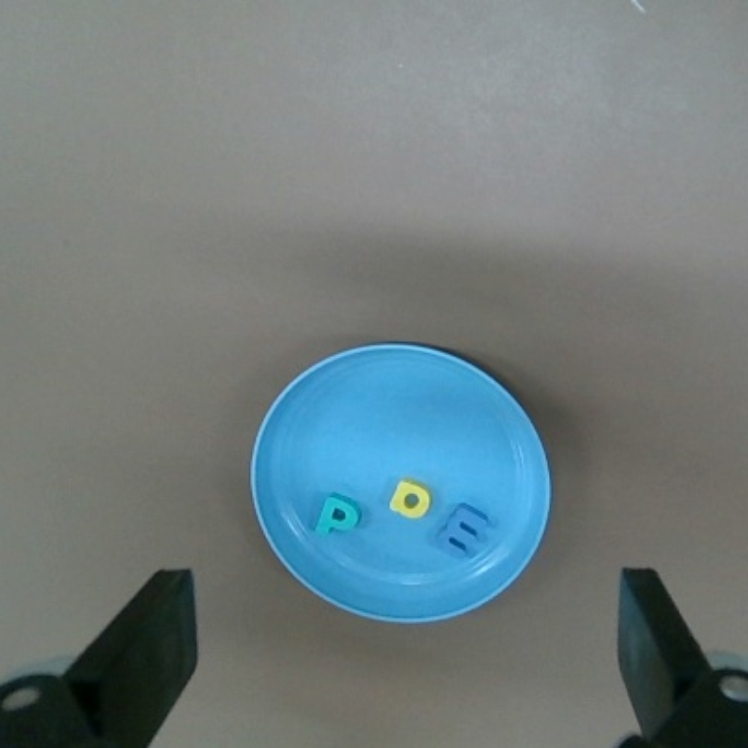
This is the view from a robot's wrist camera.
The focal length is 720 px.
What would you say the width of the blue plate is? -> approximately 0.196 meters
What depth does the camera see the blue plate at? -> approximately 0.484 meters
